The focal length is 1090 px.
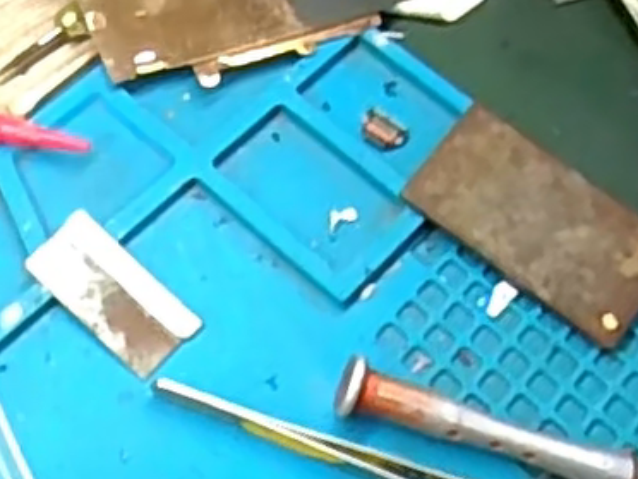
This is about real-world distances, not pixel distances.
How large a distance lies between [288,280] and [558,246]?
6.6 cm

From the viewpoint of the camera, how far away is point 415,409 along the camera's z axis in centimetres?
24.4

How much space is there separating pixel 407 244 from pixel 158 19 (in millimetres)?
87

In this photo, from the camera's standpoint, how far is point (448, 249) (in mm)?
275

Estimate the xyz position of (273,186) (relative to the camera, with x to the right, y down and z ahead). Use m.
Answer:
(-0.012, -0.013, 0.275)

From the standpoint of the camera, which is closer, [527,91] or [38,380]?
[38,380]

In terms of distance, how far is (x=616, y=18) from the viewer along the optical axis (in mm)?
323

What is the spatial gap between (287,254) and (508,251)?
0.174ft

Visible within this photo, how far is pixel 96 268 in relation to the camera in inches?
9.83

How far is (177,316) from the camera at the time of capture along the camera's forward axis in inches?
9.92

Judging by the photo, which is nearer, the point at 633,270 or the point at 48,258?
the point at 48,258

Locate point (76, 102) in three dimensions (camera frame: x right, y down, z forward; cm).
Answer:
(-6.2, -3.5, 27.1)

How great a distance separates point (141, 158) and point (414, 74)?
7.8cm

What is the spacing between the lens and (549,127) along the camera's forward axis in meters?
0.30

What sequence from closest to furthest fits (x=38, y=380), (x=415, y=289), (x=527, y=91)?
(x=38, y=380), (x=415, y=289), (x=527, y=91)

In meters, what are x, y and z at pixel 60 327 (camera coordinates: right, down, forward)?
(-0.059, 0.020, 0.245)

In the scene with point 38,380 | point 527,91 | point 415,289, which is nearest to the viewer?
point 38,380

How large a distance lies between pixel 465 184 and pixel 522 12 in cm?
7.0

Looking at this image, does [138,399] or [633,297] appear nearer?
[138,399]

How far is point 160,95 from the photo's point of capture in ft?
0.91

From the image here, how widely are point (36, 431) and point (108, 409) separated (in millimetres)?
16

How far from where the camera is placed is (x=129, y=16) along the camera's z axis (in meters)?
0.28

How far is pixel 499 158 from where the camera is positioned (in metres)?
0.28
